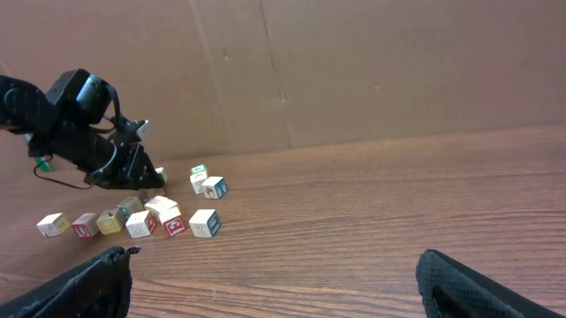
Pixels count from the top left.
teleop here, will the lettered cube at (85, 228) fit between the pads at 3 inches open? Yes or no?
yes
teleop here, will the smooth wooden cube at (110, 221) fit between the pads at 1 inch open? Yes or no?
no
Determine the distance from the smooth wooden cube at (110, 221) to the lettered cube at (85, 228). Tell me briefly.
1.8 inches
